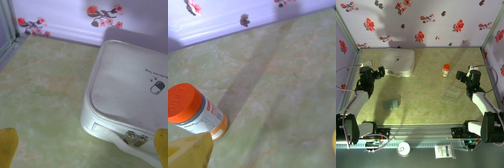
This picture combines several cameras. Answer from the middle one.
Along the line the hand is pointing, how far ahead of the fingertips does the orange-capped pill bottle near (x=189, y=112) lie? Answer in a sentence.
Moving straight along its axis, the tool tip reaches the level of the orange-capped pill bottle near (x=189, y=112) after 7.0 cm.
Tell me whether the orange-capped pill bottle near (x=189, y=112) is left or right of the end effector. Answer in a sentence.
In this image, the orange-capped pill bottle near (x=189, y=112) sits on the gripper's left.
